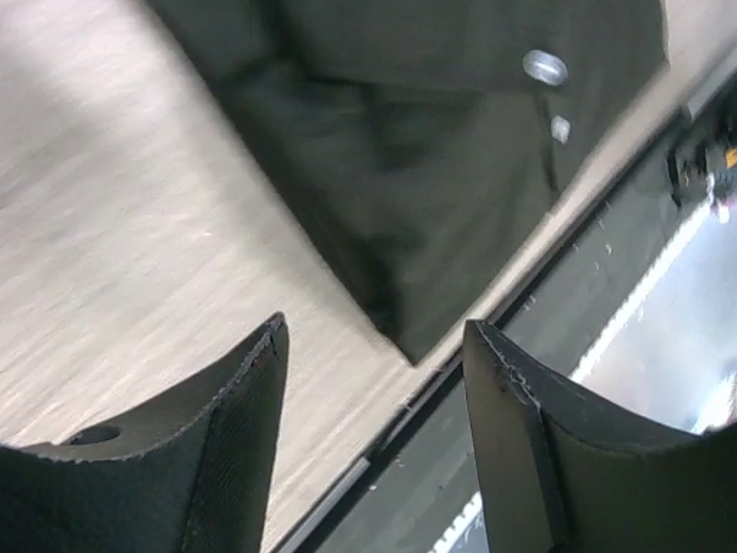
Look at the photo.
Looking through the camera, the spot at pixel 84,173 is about 20 cm away.
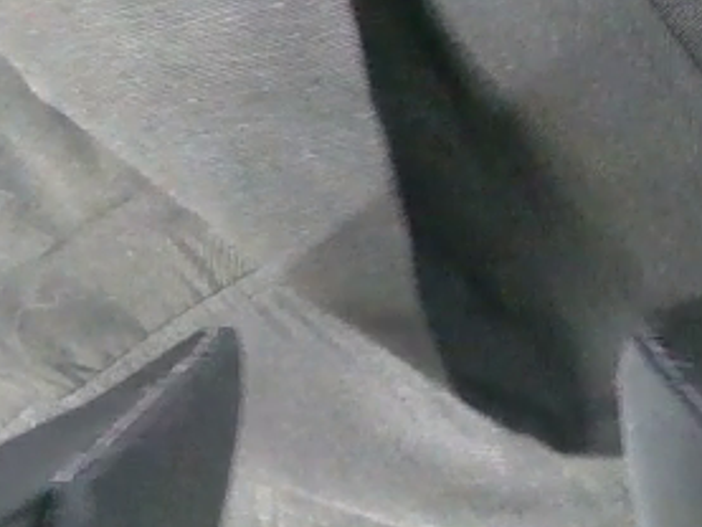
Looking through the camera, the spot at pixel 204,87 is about 15 cm away.
